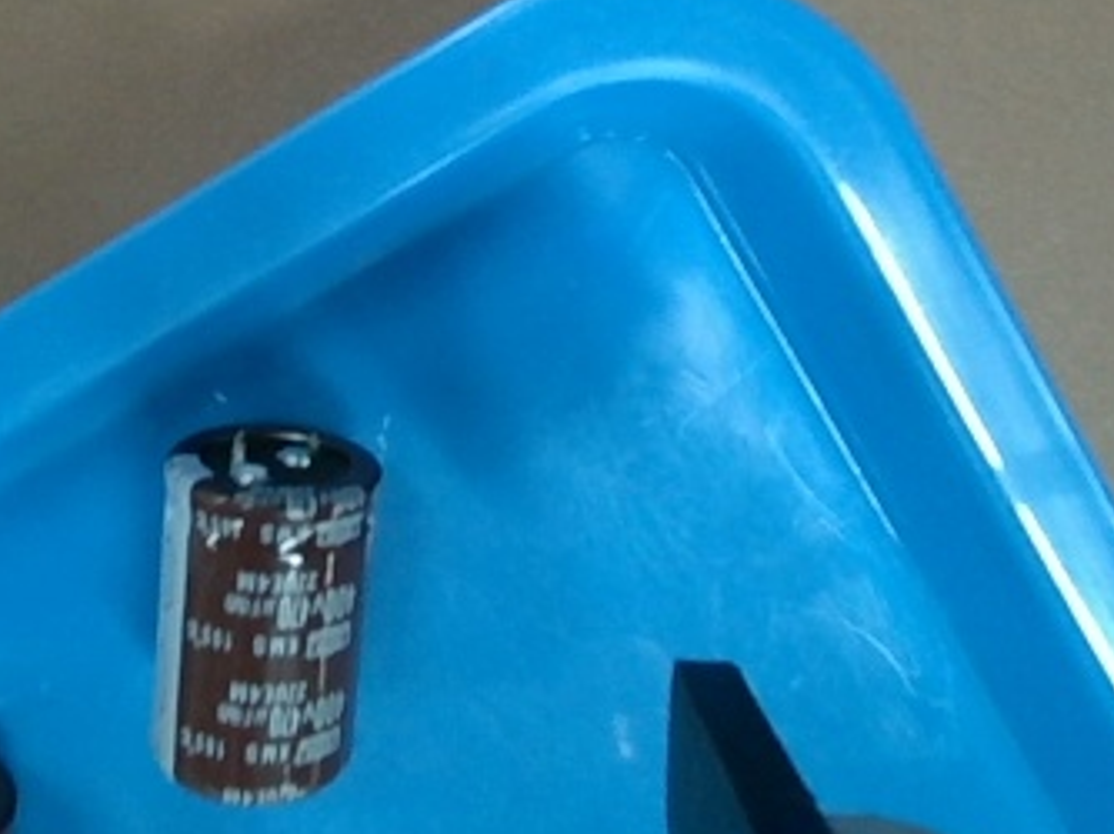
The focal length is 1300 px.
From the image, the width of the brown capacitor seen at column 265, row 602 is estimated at 27 millimeters.
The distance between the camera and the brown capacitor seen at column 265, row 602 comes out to 170 millimeters.
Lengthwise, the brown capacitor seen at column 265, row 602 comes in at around 52 millimeters.
